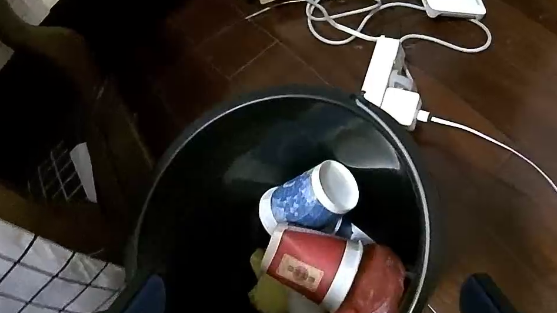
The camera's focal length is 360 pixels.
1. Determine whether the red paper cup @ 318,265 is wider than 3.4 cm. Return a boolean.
True
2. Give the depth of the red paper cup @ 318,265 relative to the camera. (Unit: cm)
About 30.9 cm from the camera.
